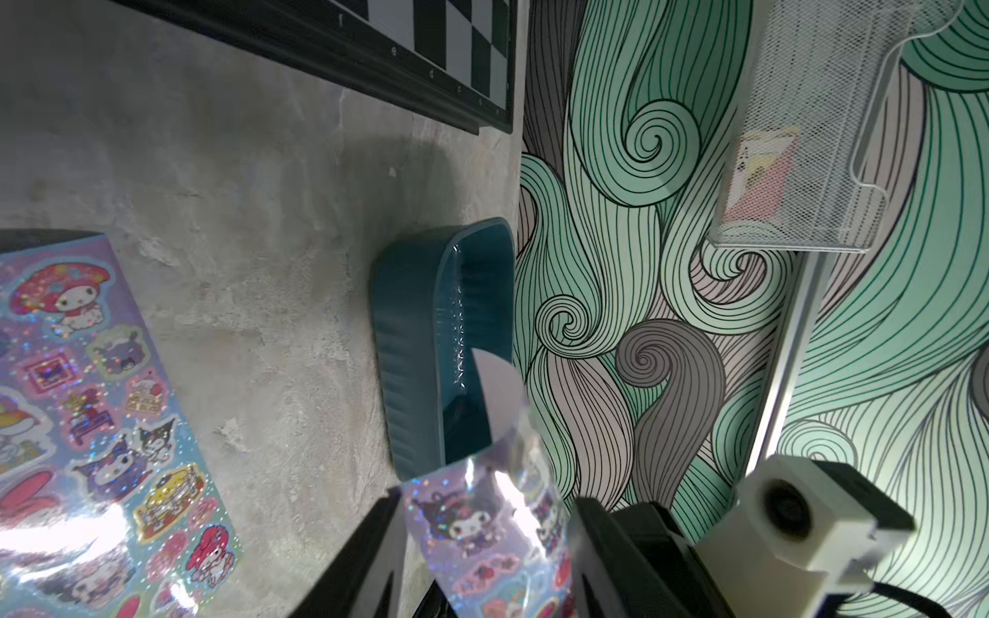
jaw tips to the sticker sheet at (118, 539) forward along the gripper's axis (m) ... 0.026
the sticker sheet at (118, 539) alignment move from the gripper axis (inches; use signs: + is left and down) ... [+6.0, +2.1]
